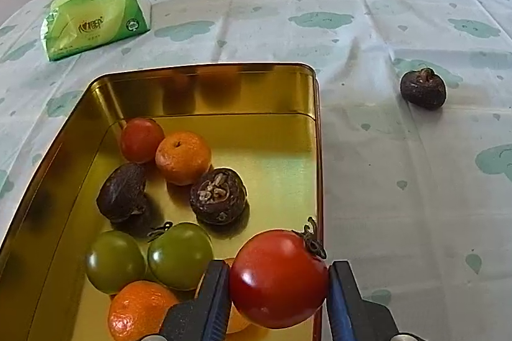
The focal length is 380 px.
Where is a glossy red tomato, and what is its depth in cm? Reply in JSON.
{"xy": [279, 279], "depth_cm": 10.7}
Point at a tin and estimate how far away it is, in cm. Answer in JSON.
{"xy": [183, 88], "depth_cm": 28.1}
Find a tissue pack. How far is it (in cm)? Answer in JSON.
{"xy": [97, 18], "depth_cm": 38.6}
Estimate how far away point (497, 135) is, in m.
0.275
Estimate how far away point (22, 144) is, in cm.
30.1
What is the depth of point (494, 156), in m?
0.259
